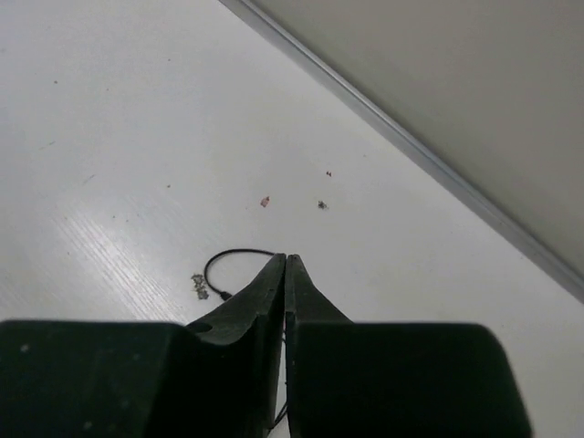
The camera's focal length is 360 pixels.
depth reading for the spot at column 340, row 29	19.3 in.
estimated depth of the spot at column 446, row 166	19.7 in.
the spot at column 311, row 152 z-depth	18.2 in.
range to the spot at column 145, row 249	14.7 in.
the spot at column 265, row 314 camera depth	3.3 in.
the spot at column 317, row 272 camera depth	15.7 in.
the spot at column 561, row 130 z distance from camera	14.6 in.
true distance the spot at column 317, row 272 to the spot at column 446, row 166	9.8 in.
